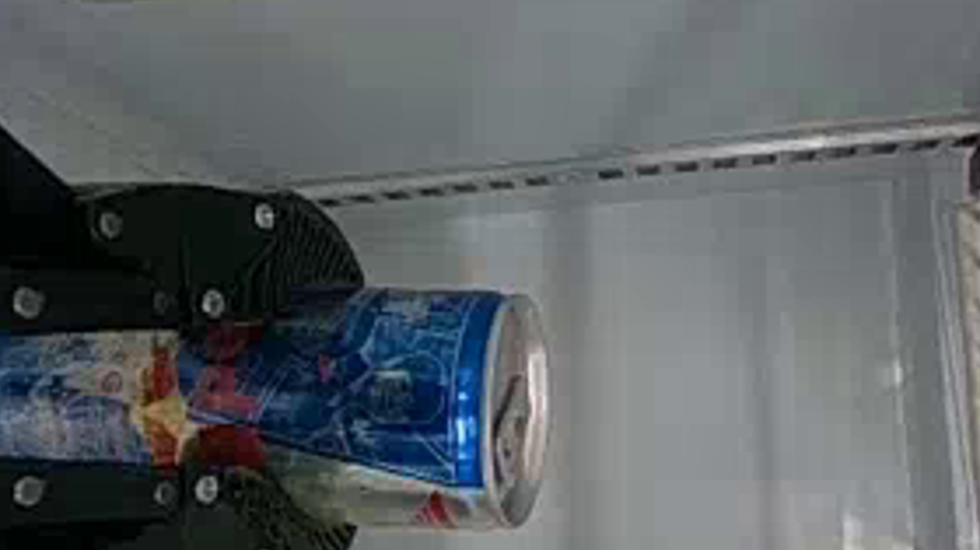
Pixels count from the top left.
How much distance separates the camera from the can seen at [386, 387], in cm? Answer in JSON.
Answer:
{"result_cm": 15.8}
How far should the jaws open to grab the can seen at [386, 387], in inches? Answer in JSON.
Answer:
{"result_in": 2.0}
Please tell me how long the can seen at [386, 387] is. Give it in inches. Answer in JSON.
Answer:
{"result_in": 3.1}
